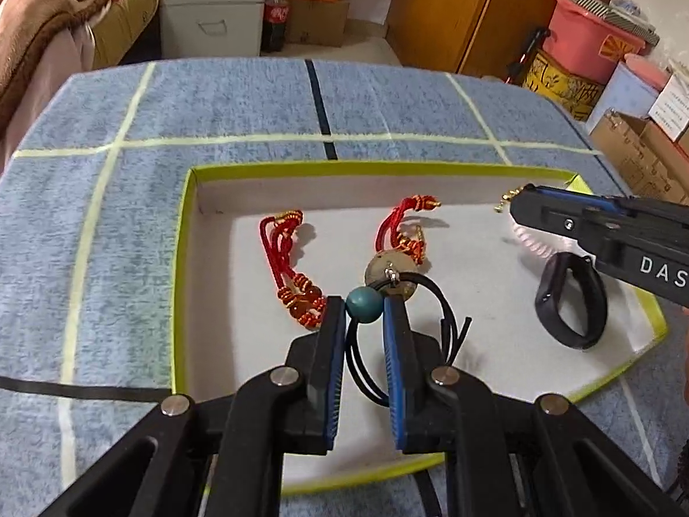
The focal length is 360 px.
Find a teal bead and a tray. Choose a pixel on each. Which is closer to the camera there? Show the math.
Teal bead: at (362, 303), depth ≈ 11.2 cm
Tray: at (230, 326), depth ≈ 15.1 cm
Compare the depths: 11.2 < 15.1
Answer: teal bead
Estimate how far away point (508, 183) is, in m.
0.238
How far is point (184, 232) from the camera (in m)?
0.148
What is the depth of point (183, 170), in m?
0.206
